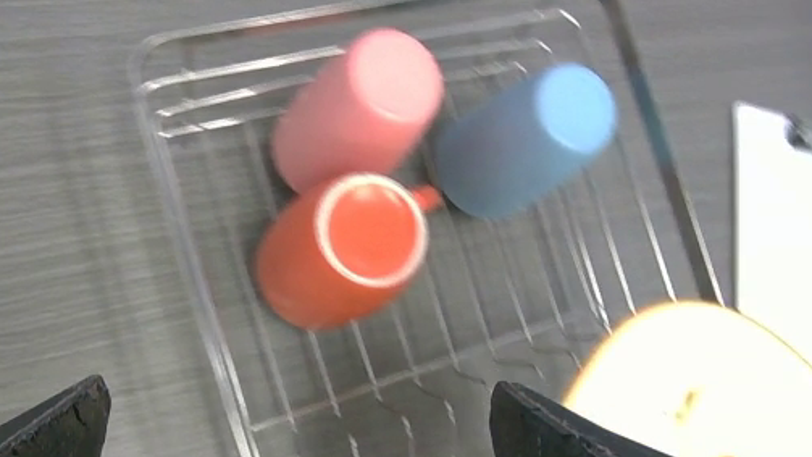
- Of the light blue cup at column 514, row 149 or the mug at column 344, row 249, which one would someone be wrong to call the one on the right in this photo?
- the mug
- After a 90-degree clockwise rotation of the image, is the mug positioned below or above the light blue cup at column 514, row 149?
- above
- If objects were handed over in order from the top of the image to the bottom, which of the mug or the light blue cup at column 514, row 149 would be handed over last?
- the mug
